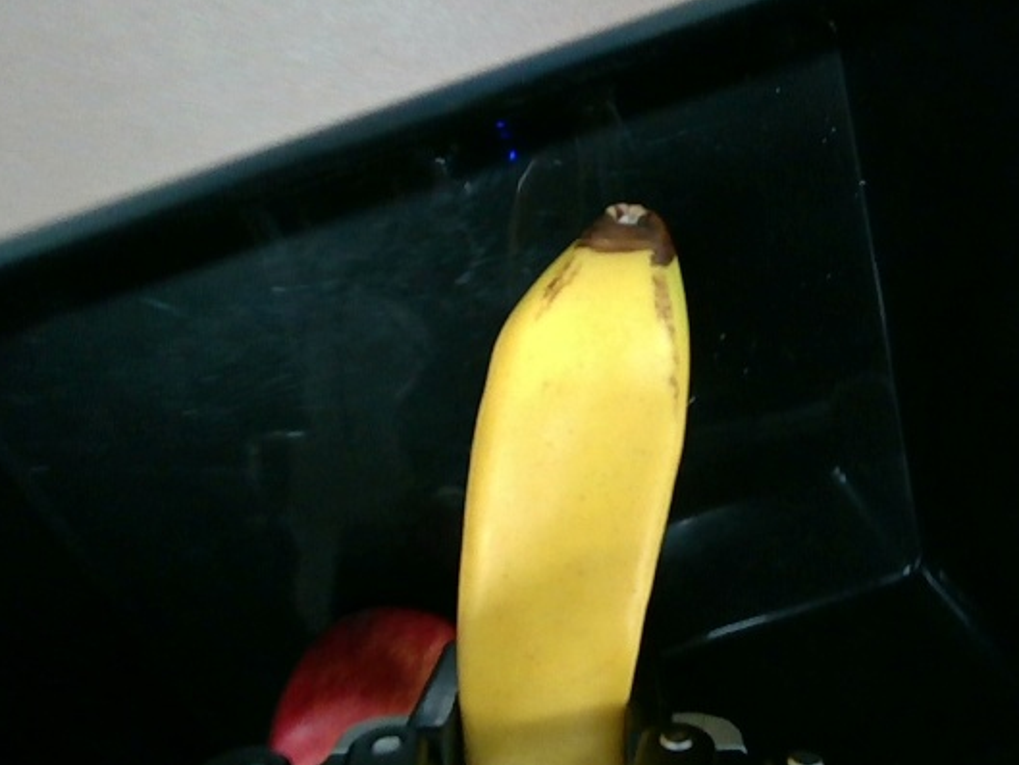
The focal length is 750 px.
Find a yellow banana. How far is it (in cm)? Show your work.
Location: (576, 490)
Edge pixels: (465, 520), (659, 551)
Size in pixels = √((659 − 465)² + (551 − 520)²) = 196 px
Physical size ≈ 3.3 cm
Depth = focal length × physical size ÷ size in pixels = 750 × 3.3 ÷ 196 = 12.6 cm
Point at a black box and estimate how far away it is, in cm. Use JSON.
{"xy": [979, 569], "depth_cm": 26.8}
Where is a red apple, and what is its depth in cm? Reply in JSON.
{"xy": [365, 671], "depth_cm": 25.1}
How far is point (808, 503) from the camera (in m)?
0.29
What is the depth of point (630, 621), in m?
0.13
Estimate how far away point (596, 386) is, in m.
0.12
